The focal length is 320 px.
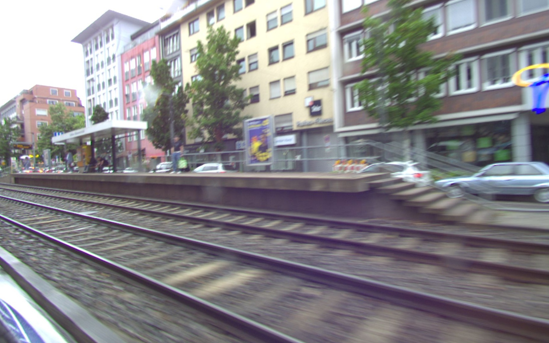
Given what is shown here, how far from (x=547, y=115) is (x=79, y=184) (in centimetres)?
2748

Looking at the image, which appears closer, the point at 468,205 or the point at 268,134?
the point at 468,205

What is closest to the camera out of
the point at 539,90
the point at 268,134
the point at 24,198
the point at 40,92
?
the point at 268,134

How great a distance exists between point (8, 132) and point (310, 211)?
85.0 meters

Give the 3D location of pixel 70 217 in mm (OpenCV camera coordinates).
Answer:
(-6131, 1332, 9343)

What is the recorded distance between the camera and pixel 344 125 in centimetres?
2123

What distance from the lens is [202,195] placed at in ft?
41.3

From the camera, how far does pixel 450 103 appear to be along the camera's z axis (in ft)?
56.6

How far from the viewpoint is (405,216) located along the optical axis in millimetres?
7662

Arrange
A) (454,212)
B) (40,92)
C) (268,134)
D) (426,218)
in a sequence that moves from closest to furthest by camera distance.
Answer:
(454,212), (426,218), (268,134), (40,92)

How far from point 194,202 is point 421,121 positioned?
11506mm

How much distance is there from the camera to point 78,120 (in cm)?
6528

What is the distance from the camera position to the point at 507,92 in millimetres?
15715

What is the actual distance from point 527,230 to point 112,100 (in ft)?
155

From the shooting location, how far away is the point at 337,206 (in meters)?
8.81

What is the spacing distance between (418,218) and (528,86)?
11.9 meters

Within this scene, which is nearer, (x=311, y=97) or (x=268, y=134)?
(x=268, y=134)

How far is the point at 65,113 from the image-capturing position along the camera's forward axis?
65148 millimetres

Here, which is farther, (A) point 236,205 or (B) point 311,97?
(B) point 311,97

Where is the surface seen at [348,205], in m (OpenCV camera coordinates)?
(2.00, 0.90, 8.58)

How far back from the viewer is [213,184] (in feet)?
36.2

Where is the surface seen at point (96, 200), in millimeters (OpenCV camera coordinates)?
(-8196, 1281, 14349)

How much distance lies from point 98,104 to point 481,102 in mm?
47906
